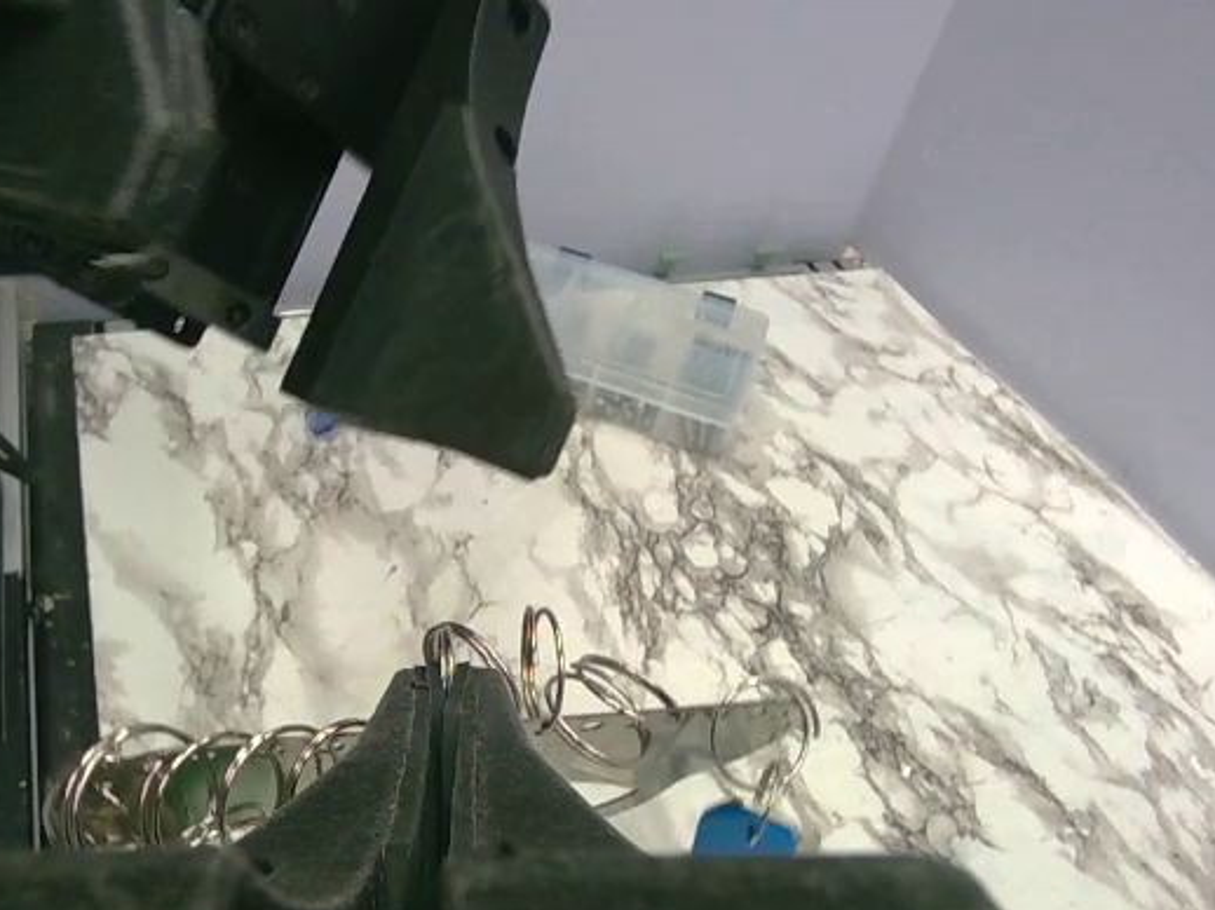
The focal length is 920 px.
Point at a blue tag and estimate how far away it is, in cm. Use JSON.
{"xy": [730, 831], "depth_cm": 45.1}
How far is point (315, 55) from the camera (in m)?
0.176
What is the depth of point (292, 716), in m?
0.470
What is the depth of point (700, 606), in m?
0.550
